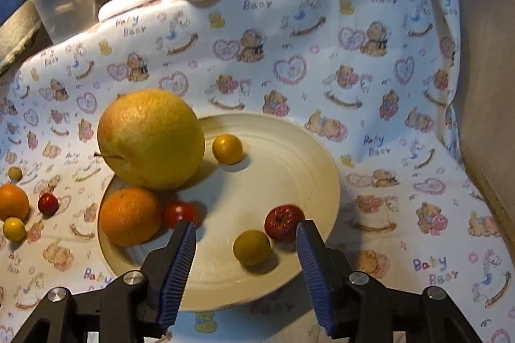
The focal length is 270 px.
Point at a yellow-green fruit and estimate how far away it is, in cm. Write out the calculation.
Pixel: (252, 248)
Endpoints: (237, 259), (267, 236)
Span in the image = sqrt((267 - 237)**2 + (259 - 236)**2) = 38 px
Physical span ~ 2.4 cm
Distance = focal length * physical span / span in the image = 270 * 2.4 / 38 = 17.1 cm
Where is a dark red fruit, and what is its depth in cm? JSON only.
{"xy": [284, 223], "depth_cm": 16.9}
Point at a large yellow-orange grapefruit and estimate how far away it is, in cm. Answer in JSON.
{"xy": [151, 138], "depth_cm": 17.8}
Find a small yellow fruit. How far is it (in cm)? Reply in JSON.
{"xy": [227, 149], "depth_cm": 24.0}
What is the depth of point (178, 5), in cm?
23.5
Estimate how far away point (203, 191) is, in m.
0.23
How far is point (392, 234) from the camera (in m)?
0.18
